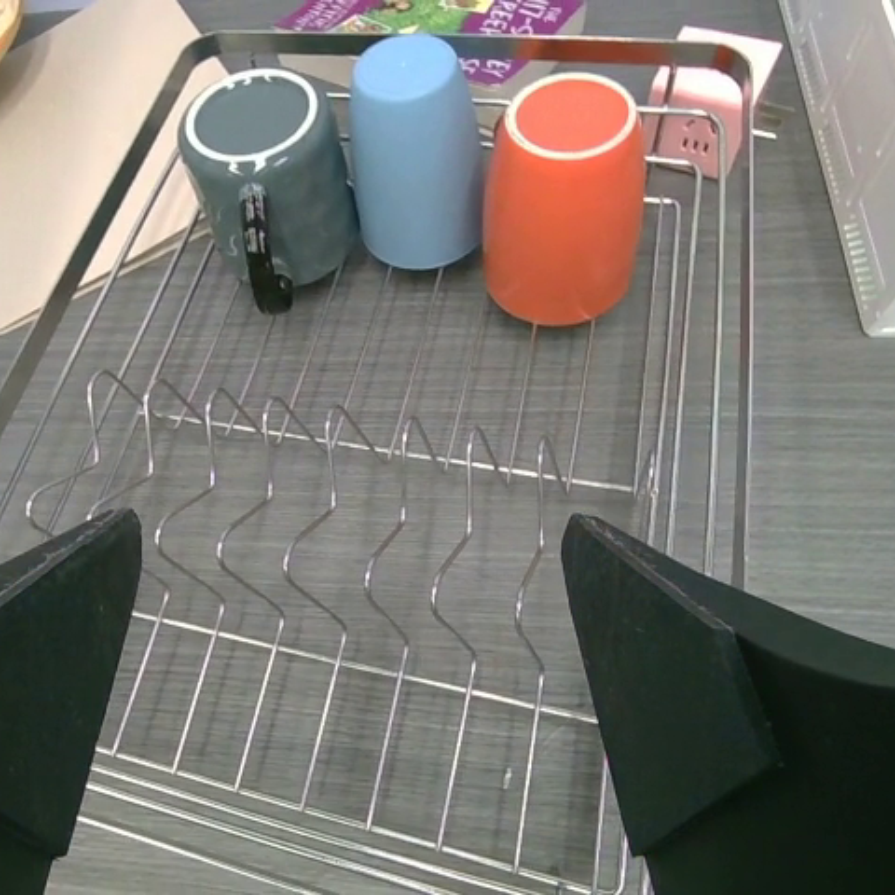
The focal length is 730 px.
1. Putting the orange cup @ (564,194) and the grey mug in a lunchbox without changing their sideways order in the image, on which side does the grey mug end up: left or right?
Left.
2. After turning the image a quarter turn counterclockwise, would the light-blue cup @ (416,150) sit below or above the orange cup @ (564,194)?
Below.
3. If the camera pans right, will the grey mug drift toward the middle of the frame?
No.
